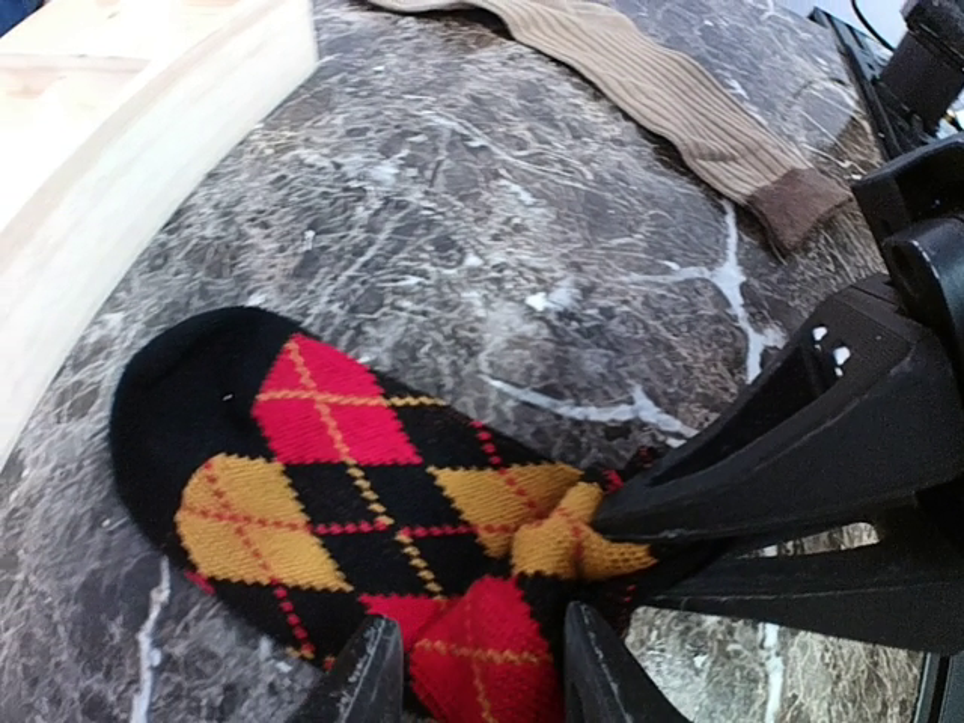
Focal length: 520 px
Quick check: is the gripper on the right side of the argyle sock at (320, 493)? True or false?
True

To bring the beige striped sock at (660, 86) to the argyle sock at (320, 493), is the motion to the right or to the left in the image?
left

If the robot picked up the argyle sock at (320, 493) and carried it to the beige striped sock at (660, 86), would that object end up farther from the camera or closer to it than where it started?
farther

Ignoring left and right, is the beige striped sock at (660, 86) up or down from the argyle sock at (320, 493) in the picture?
up

